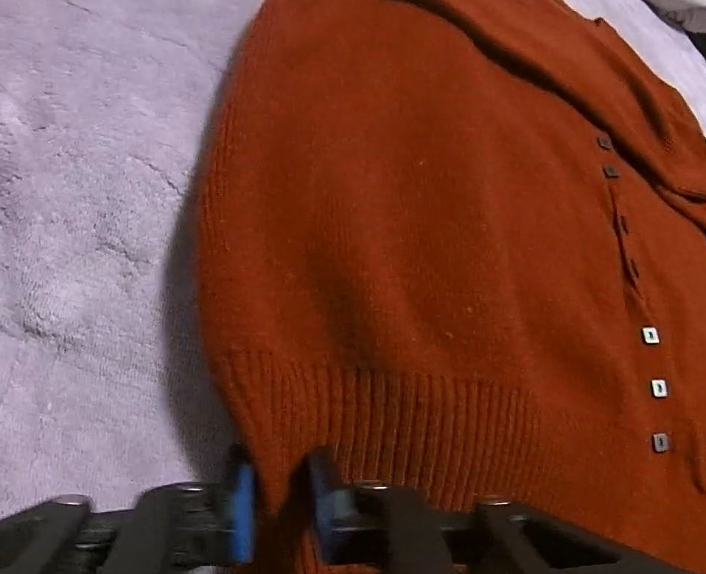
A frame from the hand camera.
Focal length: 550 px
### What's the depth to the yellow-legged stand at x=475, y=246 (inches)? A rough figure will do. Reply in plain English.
The camera can't see the yellow-legged stand from here.

### What is the depth value of the rust-red knitted cardigan at x=460, y=226 (inches)? A rough figure will do. Reply in plain English.
The depth at the rust-red knitted cardigan at x=460, y=226 is 8 inches.

